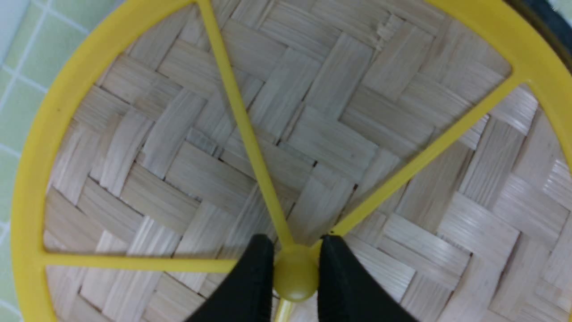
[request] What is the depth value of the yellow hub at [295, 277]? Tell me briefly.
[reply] Around 4 in.
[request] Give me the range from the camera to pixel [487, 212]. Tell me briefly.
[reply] The camera is 6 in from pixel [487, 212].
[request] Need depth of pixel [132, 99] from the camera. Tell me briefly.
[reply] It's 6 in away.
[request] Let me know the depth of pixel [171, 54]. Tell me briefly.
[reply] Around 6 in.
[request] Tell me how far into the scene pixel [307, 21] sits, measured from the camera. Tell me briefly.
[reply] It's roughly 6 in from the lens.
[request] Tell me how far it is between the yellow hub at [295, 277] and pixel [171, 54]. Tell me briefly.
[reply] I get 4 in.
